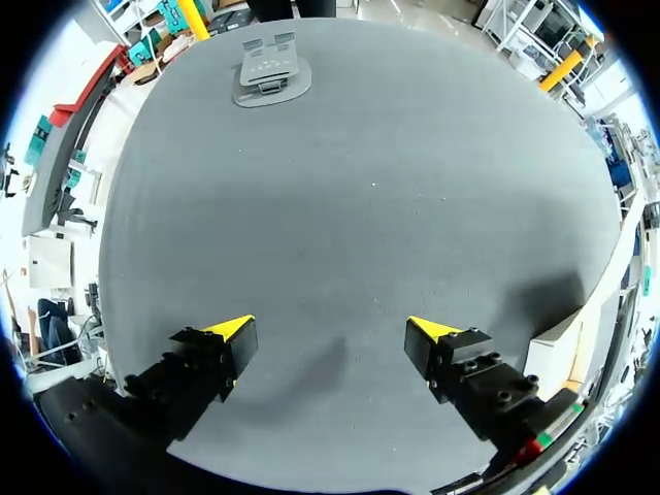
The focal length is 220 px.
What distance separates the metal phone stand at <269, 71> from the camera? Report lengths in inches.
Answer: About 6.1 inches from the camera.
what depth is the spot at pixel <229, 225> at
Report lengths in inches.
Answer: Depth: 6.2 inches.
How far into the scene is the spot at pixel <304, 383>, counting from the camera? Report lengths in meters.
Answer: I'd estimate 0.144 meters.
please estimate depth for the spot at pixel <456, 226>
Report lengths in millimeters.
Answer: I'd estimate 159 millimeters.
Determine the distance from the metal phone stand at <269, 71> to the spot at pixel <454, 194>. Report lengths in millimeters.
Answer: Approximately 205 millimeters.
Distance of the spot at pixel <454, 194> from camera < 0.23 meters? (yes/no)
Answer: Yes
